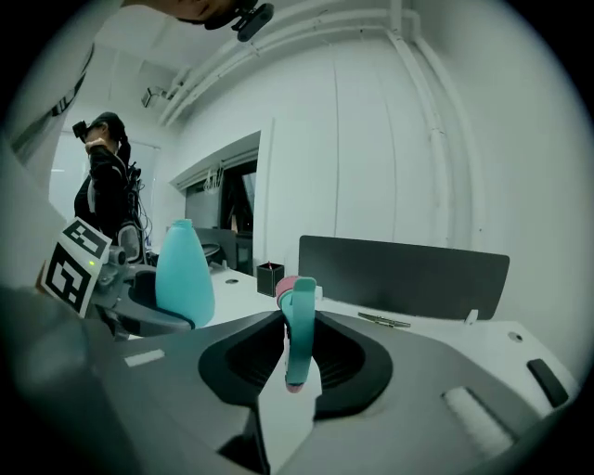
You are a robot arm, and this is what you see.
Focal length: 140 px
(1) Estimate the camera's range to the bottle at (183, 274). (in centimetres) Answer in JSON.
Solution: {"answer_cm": 13.5}
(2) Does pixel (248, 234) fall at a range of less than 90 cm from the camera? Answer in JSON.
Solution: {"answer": false}
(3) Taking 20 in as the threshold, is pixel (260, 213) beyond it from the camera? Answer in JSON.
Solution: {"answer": true}
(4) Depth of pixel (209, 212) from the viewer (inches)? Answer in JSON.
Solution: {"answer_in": 69.1}
